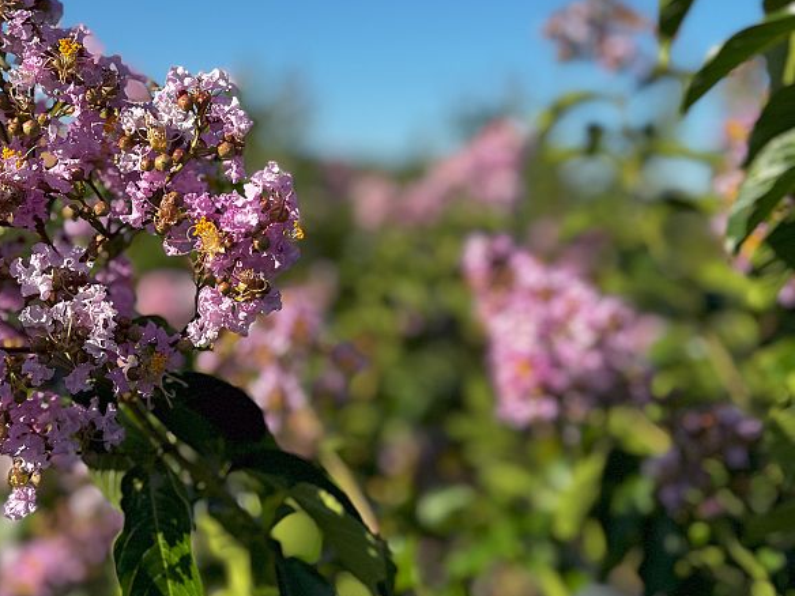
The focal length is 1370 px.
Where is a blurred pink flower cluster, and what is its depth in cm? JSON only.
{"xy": [553, 336], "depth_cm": 99.6}
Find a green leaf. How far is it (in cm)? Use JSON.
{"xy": [158, 561], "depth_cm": 46.7}
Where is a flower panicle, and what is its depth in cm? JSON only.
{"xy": [27, 203], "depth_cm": 47.1}
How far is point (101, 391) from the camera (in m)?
0.477
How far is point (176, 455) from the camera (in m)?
0.506
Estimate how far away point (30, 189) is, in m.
0.470
